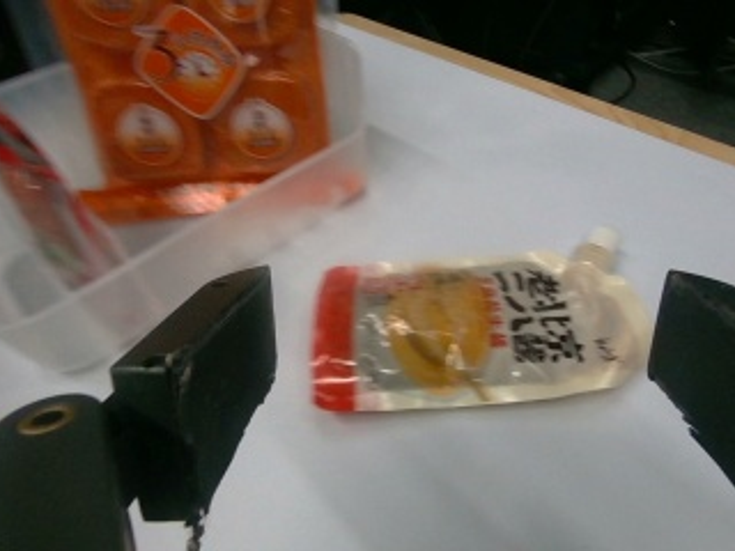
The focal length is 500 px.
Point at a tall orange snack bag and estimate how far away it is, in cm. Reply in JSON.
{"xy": [198, 70], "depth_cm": 29.2}
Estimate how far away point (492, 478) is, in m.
0.206
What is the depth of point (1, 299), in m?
0.295
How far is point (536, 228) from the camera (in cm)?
30.7
